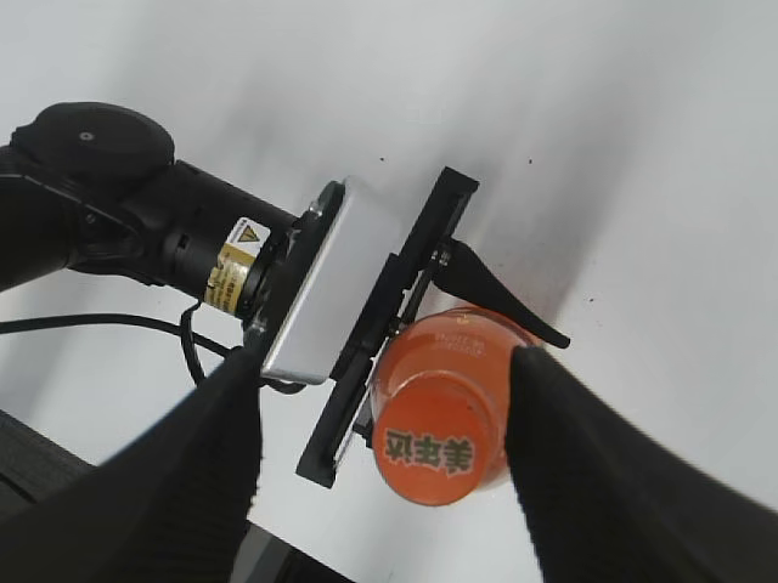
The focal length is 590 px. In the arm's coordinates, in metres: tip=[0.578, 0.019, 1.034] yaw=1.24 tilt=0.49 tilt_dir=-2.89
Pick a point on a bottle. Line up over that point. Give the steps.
Bottle: at (441, 377)
Going straight down, the gripper lands at: (434, 353)
Offset right in the image ≈ 0.005 m
Offset up in the image ≈ -0.003 m
Image right, in the arm's axes = (cos(yaw), sin(yaw)) = (cos(1.24), sin(1.24)) = (0.325, 0.946)
Image up, in the arm's axes = (-sin(yaw), cos(yaw)) = (-0.946, 0.325)
Move = offset right * image right + offset up * image up = 0.005 * (0.325, 0.946) + (-0.003) * (-0.946, 0.325) = (0.004, 0.004) m
Goal = tip + move = (0.578, 0.019) + (0.004, 0.004) = (0.582, 0.023) m
Length of the move = sqrt(0.004^2 + 0.004^2) = 0.006 m
Lined up already (within 0.02 m)? 0.006 < 0.02, so yes
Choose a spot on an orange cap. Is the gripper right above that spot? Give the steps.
Orange cap: at (433, 448)
Going straight down, the gripper lands at: (434, 353)
Offset right in the image ≈ 0.005 m
Offset up in the image ≈ -0.017 m
Image right, in the arm's axes = (cos(yaw), sin(yaw)) = (cos(1.24), sin(1.24)) = (0.325, 0.946)
Image up, in the arm's axes = (-sin(yaw), cos(yaw)) = (-0.946, 0.325)
Move = offset right * image right + offset up * image up = 0.005 * (0.325, 0.946) + (-0.017) * (-0.946, 0.325) = (0.018, -0.001) m
Goal = tip + move = (0.578, 0.019) + (0.018, -0.001) = (0.596, 0.018) m
Length of the move = sqrt(0.018^2 + (-0.001)^2) = 0.018 m
Lined up (within 0.02 m)? 0.018 < 0.02, so yes
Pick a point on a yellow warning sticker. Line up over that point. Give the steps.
Yellow warning sticker: at (241, 248)
Going straight down, the gripper lands at: (434, 353)
Offset right in the image ≈ -0.096 m
Offset up in the image ≈ 0.033 m
Image right, in the arm's axes = (cos(yaw), sin(yaw)) = (cos(1.24), sin(1.24)) = (0.325, 0.946)
Image up, in the arm's axes = (-sin(yaw), cos(yaw)) = (-0.946, 0.325)
Move = offset right * image right + offset up * image up = -0.096 * (0.325, 0.946) + 0.033 * (-0.946, 0.325) = (-0.062, -0.080) m
Goal = tip + move = (0.578, 0.019) + (-0.062, -0.080) = (0.516, -0.061) m
Length of the move = sqrt((-0.062)^2 + (-0.080)^2) = 0.101 m
Lined up already (within 0.02 m)? 0.101 >= 0.02, so no
